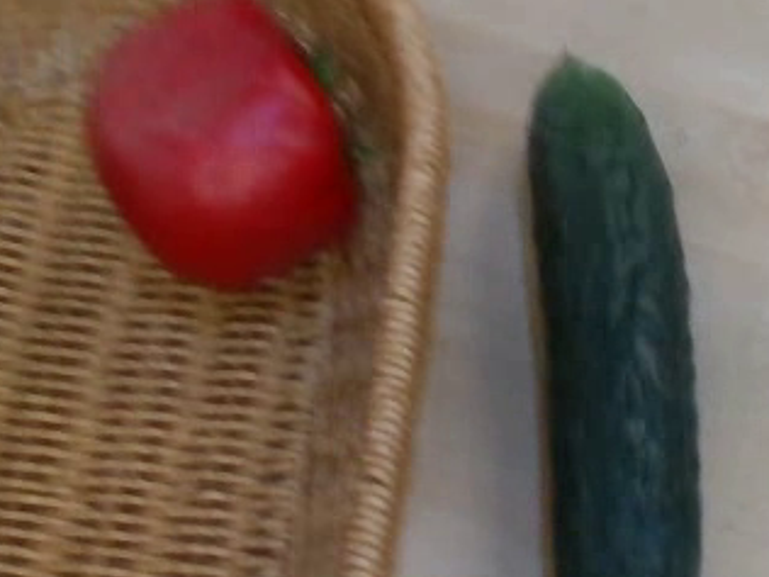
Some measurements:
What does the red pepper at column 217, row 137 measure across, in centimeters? 6.1 cm or so.
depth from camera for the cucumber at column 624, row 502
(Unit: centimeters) Depth: 34.6 cm.
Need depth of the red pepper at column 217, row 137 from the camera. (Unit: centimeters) 37.0 cm, roughly.
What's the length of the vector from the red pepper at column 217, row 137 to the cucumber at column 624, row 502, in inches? It's about 5.4 in.
